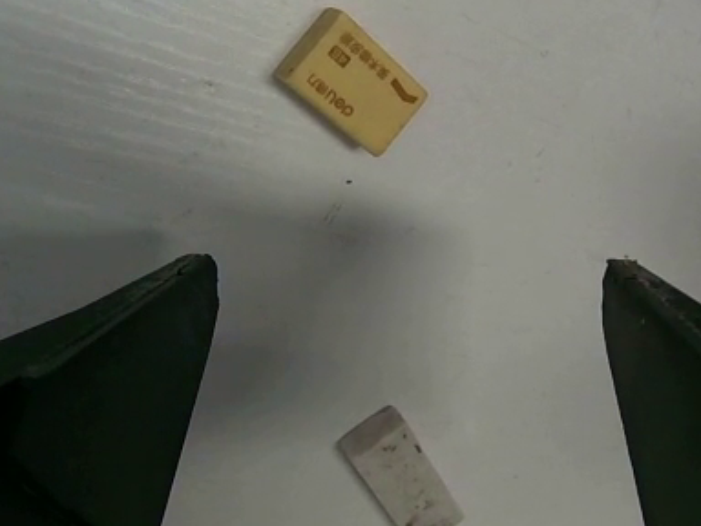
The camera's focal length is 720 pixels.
1. Determine whether the tan eraser at pixel <338, 68> is narrower than 10 millimeters. Yes or no?
no
2. Give an estimate of the overall length of the tan eraser at pixel <338, 68>.
34 millimeters
3. how far away is the tan eraser at pixel <338, 68> from the small grey-white eraser at pixel <382, 450>
120 millimeters
4. What's the depth to the tan eraser at pixel <338, 68>?
174 millimeters
